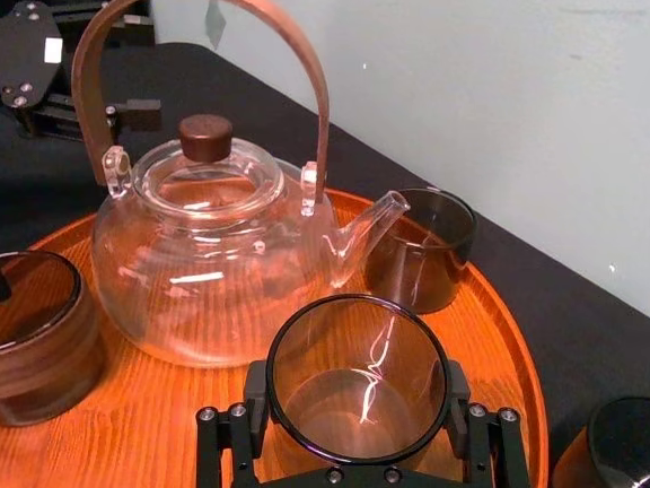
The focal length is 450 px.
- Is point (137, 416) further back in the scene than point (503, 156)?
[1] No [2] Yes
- [1] No
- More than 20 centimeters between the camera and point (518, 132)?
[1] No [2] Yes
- [2] Yes
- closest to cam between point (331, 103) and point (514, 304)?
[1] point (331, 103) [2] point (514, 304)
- [2] point (514, 304)
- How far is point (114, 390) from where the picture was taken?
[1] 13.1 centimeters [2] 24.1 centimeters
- [2] 24.1 centimeters
